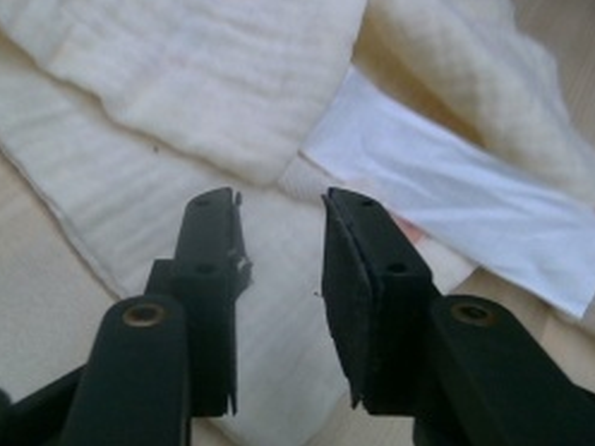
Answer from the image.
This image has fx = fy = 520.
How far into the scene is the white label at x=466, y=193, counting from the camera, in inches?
6.8 in
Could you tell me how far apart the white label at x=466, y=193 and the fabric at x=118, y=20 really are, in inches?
4.8 in
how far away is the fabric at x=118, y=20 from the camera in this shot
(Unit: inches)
6.0 in
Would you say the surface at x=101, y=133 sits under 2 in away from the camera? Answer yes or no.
no
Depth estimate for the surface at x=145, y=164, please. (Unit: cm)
12.9 cm
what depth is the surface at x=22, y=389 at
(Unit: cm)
10.4 cm
